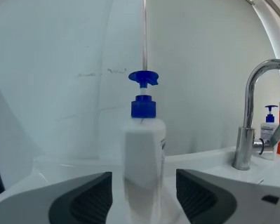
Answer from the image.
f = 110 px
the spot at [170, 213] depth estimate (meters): 0.114
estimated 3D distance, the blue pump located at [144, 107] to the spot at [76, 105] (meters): 0.176
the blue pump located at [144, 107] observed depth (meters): 0.113
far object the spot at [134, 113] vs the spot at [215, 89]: spot at [215, 89]
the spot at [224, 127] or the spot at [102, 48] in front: spot at [102, 48]
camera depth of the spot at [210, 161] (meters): 0.215
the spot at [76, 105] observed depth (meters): 0.214
